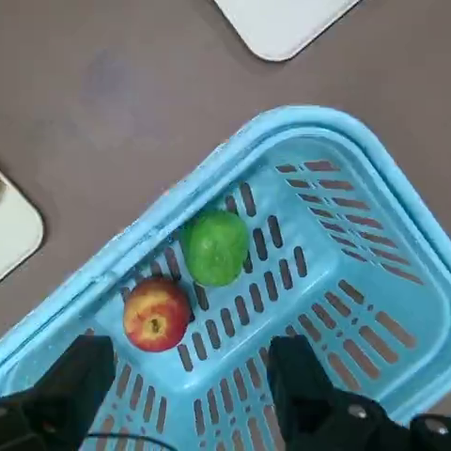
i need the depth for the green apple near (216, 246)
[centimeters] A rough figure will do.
33 centimeters
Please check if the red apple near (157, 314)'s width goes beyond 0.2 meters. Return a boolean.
false
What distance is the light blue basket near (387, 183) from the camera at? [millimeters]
226 millimeters
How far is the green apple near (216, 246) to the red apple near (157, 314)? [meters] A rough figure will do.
0.09 meters
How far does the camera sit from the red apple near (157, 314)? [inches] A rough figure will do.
14 inches
